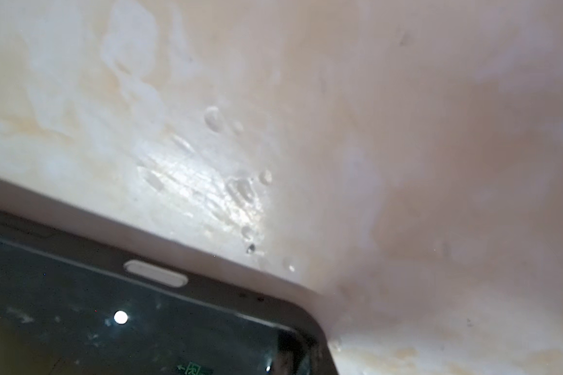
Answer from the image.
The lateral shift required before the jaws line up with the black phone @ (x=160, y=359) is 0.040 m to the left.
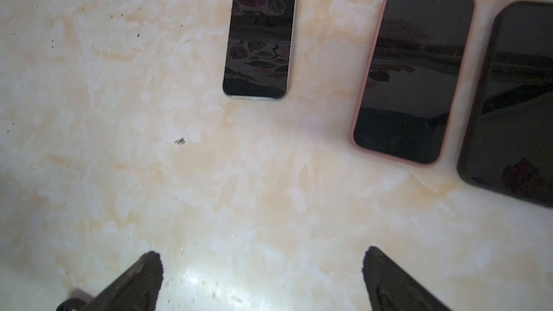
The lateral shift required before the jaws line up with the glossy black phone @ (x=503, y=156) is 0.195 m to the right.
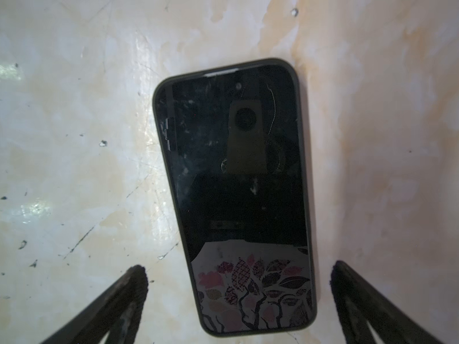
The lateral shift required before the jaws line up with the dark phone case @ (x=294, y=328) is 0.038 m to the right.
